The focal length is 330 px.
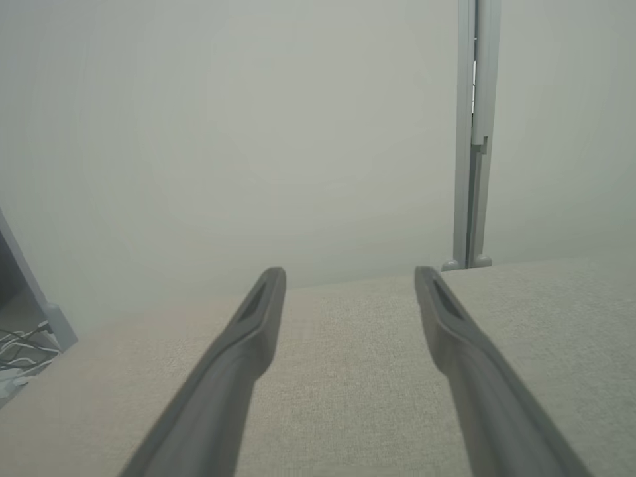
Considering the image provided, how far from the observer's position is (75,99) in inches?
23.69

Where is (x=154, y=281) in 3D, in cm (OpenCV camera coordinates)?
(-35.7, 9.4, 75.9)

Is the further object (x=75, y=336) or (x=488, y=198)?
(x=75, y=336)

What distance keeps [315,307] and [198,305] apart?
170 millimetres

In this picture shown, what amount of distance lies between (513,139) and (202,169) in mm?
601

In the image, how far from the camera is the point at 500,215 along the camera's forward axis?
0.653 meters

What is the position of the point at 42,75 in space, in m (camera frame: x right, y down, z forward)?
(-0.477, -0.282, 0.587)

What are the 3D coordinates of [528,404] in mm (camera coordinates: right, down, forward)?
(39, 32, 57)

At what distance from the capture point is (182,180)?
656mm

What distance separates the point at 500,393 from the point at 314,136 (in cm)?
59.0

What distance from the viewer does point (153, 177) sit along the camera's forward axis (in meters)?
0.655

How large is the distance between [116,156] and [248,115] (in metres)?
0.263

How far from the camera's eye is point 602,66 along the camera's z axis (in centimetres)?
51.6

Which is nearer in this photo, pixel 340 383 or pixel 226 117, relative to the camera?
pixel 340 383

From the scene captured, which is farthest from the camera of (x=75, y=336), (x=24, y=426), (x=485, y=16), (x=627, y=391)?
(x=75, y=336)

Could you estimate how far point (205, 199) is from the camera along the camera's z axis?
26.31 inches

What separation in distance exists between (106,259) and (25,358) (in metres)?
0.710

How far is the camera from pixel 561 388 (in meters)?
0.218

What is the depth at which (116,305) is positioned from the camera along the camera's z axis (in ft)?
2.615

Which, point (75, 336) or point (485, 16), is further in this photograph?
point (75, 336)

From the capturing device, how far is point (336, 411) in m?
0.245

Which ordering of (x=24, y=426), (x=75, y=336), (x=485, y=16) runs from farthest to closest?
(x=75, y=336) → (x=485, y=16) → (x=24, y=426)

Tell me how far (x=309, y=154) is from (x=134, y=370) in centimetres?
43.4
